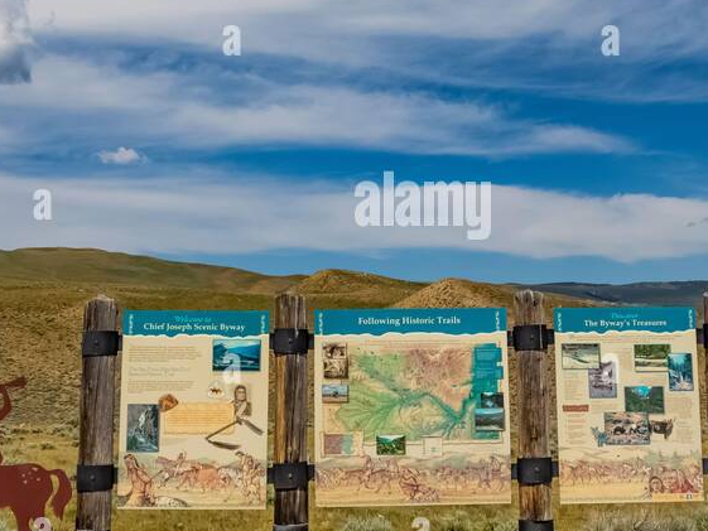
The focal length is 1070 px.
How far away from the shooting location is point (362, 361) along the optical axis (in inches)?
393

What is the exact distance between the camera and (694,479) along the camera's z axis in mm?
9676

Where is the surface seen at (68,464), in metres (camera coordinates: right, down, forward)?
(-8.20, 5.79, 31.68)

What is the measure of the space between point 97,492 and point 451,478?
3161mm

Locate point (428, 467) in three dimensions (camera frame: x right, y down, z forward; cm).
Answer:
(69, 185, 977)

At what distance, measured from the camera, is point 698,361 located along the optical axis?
32.8 ft

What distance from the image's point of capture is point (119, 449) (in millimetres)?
9972

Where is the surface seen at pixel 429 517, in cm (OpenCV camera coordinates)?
(137, 452, 1914)

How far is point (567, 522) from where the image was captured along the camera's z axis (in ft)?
64.8

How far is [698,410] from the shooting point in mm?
9782

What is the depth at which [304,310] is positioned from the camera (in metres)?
10.1

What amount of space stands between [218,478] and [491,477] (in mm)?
2471

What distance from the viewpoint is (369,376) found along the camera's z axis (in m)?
9.93

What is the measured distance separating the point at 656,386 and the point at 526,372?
1231mm

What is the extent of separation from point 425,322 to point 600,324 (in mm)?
1644

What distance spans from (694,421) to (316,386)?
352 centimetres

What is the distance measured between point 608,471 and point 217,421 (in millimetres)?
3605

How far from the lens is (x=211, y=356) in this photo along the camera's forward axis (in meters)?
10.0
